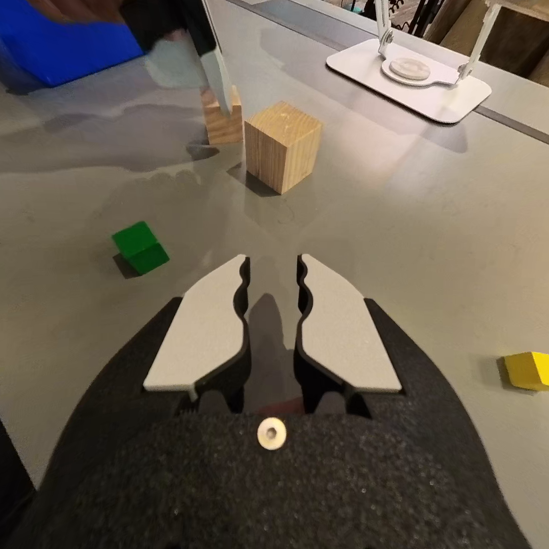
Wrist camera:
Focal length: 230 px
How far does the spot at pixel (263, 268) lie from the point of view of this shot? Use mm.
191 millimeters
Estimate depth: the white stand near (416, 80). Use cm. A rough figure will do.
34 centimeters
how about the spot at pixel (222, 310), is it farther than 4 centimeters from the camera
Yes
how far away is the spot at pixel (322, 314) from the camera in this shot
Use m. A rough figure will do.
0.09 meters
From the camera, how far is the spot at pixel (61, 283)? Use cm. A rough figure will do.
17 centimeters
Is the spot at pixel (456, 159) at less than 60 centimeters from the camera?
Yes
